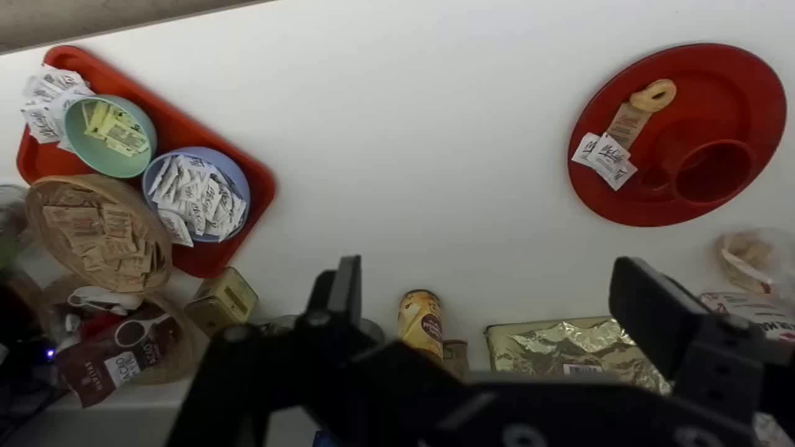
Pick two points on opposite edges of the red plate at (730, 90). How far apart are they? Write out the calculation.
Real span ≈ 21.9 cm
Endpoints: (640, 61), (714, 209)
Span in pixels = sqrt((714 - 640)^2 + (209 - 61)^2) = 165 px
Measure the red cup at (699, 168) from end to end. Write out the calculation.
Real span ≈ 11.1 cm
Endpoints: (687, 202), (716, 122)
Span in pixels = sqrt((716 - 687)^2 + (202 - 122)^2) = 85 px
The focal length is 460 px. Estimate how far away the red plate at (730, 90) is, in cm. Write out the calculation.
Depth = focal length * real span / span in pixels = 460 * 21.9 / 165 = 61.1 cm
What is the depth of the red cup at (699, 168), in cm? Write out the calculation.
Depth = focal length * real span / span in pixels = 460 * 11.1 / 85 = 60.1 cm
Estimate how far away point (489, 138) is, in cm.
64.4
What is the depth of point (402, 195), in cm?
71.4
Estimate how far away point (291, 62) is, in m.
0.609
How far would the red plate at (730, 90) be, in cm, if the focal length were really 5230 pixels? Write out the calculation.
Depth = focal length * real span / span in pixels = 5230 * 21.9 / 165 = 694.2 cm
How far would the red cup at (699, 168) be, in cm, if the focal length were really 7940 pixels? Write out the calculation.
Depth = focal length * real span / span in pixels = 7940 * 11.1 / 85 = 1036.9 cm
